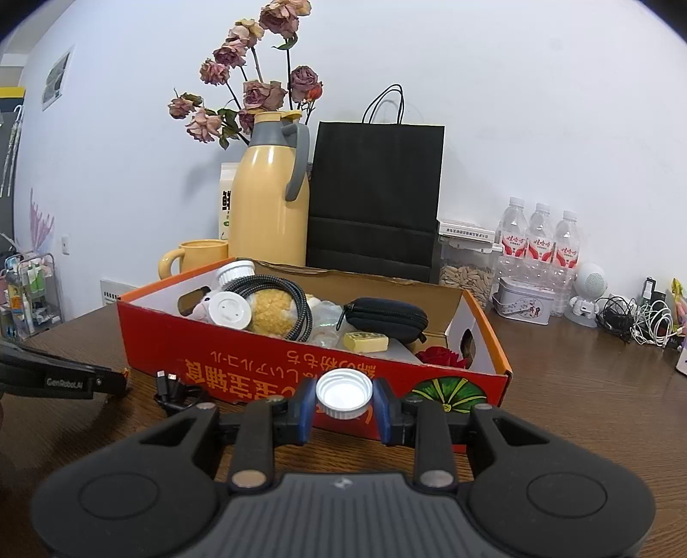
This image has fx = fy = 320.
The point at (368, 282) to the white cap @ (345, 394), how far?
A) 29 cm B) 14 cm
A) 29 cm

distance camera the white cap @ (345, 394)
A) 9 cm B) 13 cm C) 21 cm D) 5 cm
B) 13 cm

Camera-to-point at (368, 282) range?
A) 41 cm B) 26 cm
A) 41 cm

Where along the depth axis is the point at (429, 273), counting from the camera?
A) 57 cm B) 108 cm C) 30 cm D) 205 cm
A) 57 cm

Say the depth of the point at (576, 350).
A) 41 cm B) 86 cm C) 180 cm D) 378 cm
A) 41 cm

